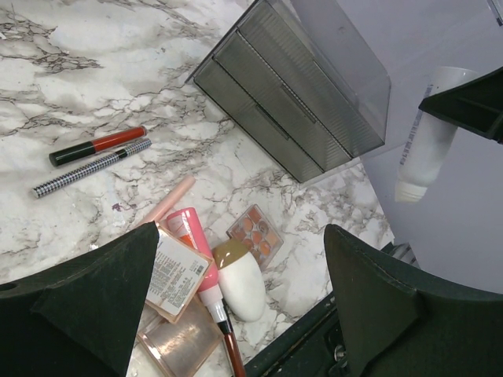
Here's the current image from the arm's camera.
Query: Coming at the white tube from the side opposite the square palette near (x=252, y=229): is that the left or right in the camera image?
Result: right
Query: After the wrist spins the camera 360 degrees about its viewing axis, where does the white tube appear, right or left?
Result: right
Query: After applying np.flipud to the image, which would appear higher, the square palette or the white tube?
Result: the square palette
